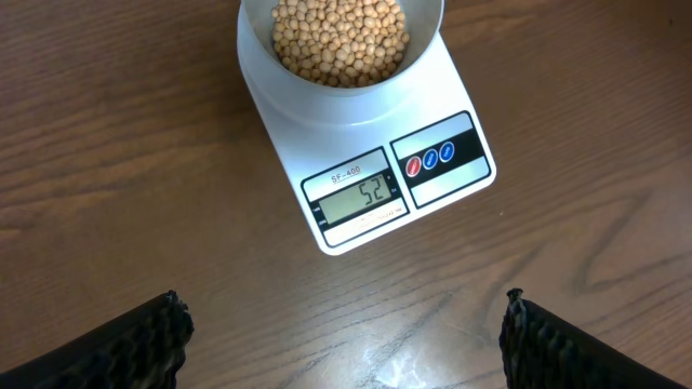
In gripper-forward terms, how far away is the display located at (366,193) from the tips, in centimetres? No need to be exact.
17
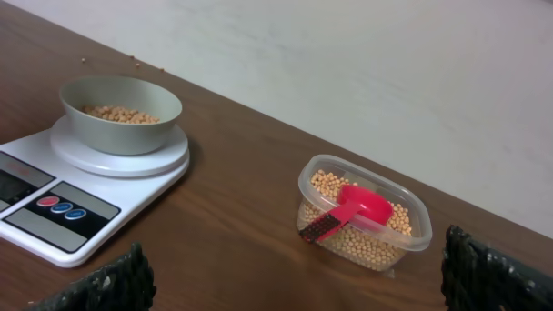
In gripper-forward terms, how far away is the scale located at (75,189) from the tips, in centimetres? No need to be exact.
17
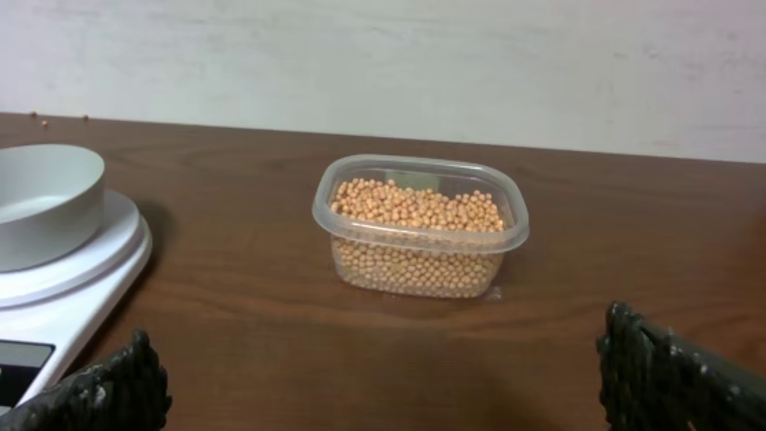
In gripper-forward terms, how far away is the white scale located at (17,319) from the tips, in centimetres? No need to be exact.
15
